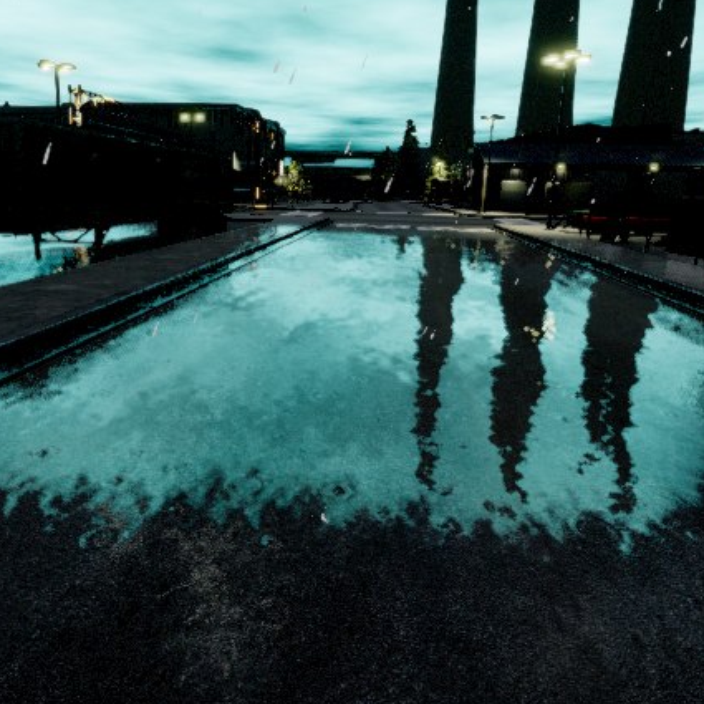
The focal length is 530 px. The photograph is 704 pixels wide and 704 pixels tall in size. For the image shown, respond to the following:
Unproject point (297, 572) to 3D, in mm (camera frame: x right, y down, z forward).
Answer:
(-357, 1322, 3432)

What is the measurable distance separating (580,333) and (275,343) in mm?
5279

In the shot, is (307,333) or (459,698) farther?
(307,333)

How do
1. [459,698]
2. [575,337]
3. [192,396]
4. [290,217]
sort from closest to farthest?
[459,698] < [192,396] < [575,337] < [290,217]

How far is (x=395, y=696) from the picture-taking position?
2.73m

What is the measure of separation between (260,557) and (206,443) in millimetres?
1619

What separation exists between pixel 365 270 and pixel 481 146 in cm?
5353

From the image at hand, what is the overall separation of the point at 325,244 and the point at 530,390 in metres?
16.5

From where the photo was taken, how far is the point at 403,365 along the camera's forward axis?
24.1 feet

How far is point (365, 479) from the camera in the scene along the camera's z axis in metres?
4.51

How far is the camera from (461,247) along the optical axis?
905 inches

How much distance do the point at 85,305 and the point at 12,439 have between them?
14.0 feet

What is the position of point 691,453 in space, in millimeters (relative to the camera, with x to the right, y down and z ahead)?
(3103, 881, 5423)

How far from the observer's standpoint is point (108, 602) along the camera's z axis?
306 centimetres

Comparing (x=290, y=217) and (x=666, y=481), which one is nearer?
(x=666, y=481)

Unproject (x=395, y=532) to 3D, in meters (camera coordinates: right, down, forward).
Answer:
(0.27, 1.21, 3.89)

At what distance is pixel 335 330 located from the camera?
8.87 meters

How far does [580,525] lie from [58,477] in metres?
3.94

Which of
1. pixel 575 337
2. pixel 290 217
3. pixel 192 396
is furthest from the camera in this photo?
pixel 290 217

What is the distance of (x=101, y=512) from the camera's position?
12.5 ft

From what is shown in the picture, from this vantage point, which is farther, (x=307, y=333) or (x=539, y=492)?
(x=307, y=333)

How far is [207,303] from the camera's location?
33.6ft

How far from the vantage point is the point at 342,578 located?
342 cm
